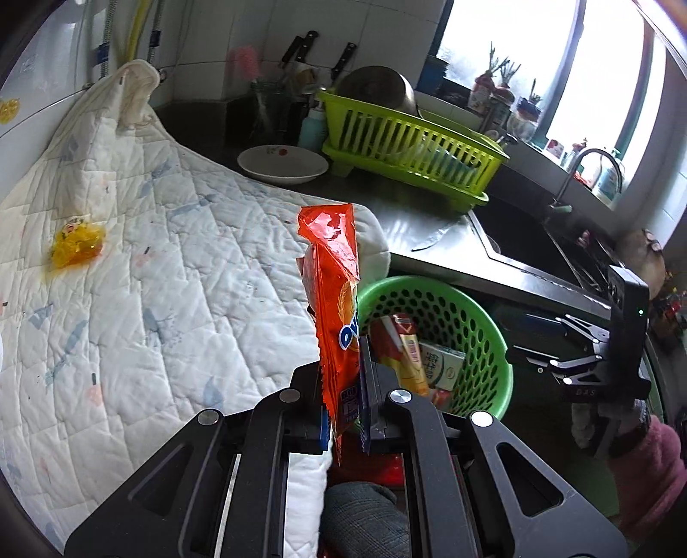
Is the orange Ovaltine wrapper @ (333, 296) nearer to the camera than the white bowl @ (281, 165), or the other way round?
the orange Ovaltine wrapper
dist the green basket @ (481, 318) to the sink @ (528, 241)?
about 0.597 m
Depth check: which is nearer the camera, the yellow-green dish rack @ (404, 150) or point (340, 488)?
point (340, 488)
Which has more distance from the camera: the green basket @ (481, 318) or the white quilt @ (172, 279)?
the green basket
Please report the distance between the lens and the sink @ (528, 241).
about 0.772 m
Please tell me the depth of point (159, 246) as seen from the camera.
about 0.284 m
